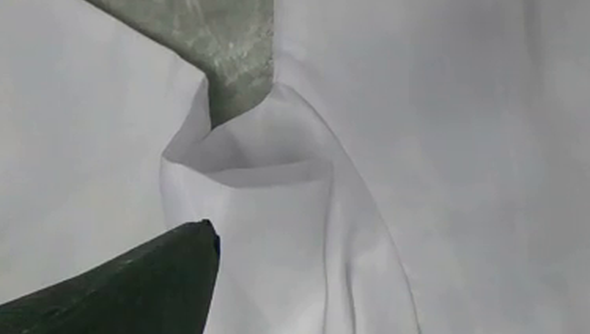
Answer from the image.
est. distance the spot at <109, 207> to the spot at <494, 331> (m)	0.168
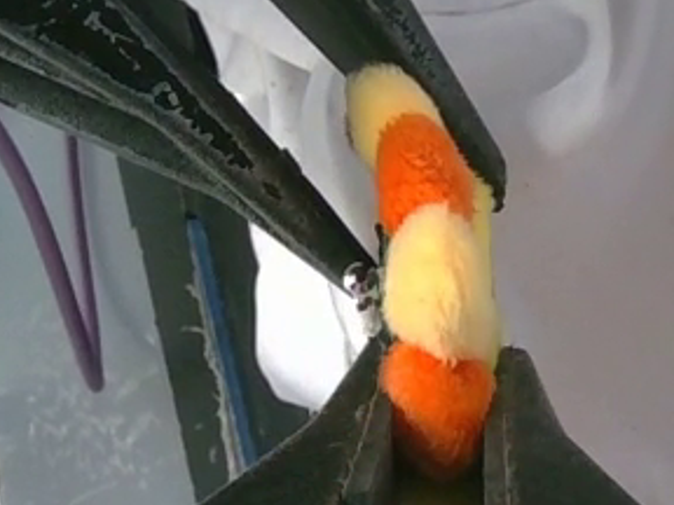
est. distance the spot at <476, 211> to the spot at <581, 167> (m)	0.083
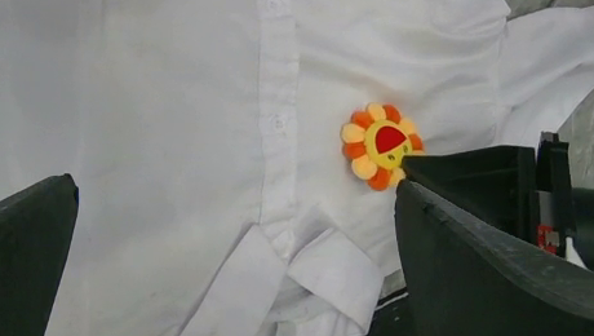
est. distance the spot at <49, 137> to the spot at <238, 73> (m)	0.122
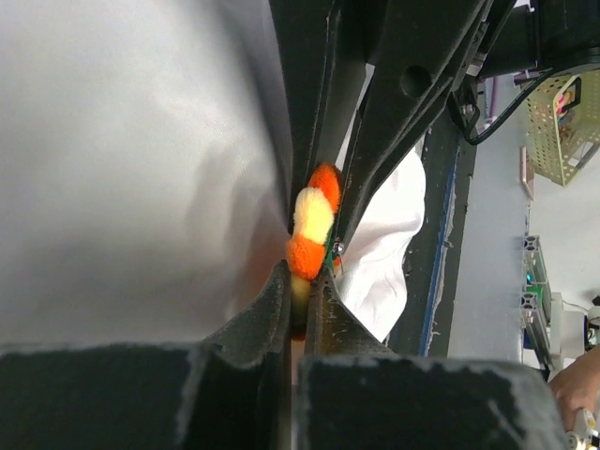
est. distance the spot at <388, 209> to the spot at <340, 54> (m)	0.126
